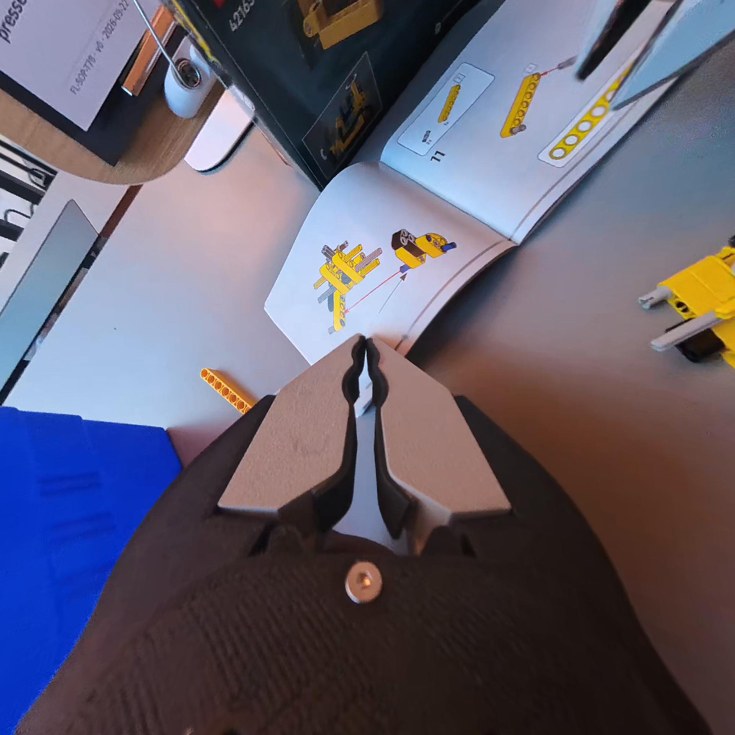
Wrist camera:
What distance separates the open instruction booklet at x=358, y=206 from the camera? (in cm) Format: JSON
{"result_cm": 16}
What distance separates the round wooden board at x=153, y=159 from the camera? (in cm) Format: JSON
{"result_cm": 17}
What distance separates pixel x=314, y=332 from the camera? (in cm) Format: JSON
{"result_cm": 18}
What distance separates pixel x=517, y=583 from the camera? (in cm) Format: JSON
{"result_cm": 5}
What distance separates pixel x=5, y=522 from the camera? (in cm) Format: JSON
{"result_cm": 12}
